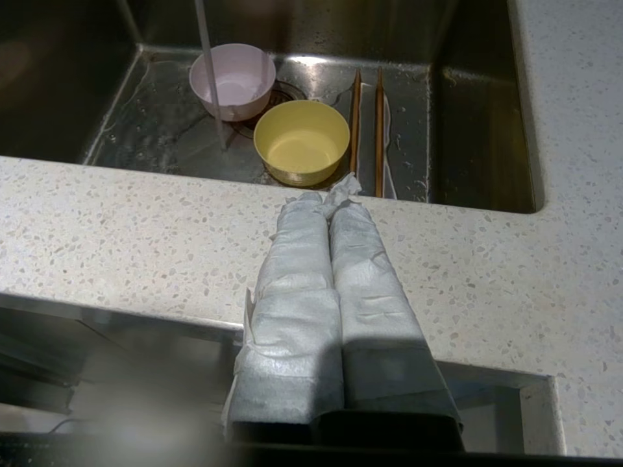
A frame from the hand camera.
The yellow bowl at (301, 139) and the wooden chopsticks at (356, 123) sit about three inches from each other.
From the lens, the yellow bowl at (301, 139) is about twenty-three inches away.
The estimated distance from the pink bowl at (233, 78) to pixel (229, 242) is eighteen inches.
